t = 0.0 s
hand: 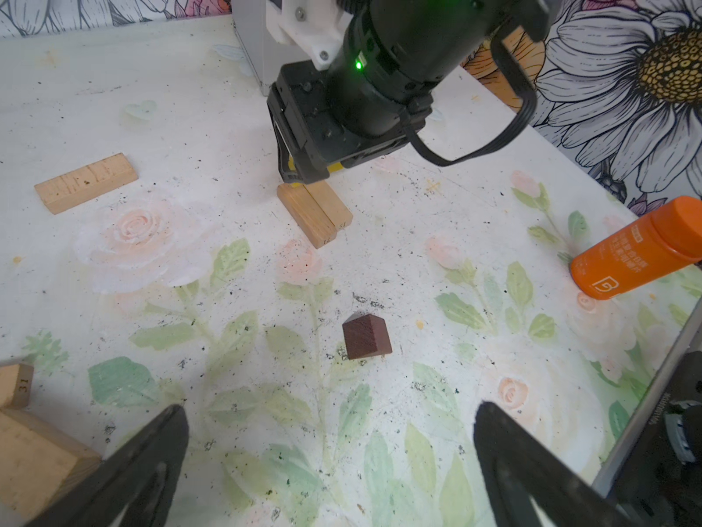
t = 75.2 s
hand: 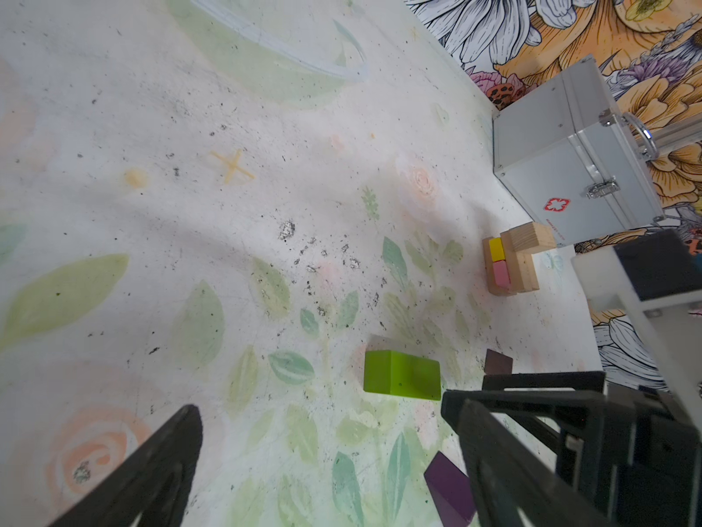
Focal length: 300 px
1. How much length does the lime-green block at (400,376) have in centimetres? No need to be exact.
7
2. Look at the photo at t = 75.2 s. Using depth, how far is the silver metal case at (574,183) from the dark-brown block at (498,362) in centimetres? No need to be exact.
34
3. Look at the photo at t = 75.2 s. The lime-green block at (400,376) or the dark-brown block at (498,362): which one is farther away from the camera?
dark-brown block
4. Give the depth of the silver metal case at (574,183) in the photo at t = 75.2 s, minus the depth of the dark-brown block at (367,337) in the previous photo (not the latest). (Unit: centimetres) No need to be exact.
25
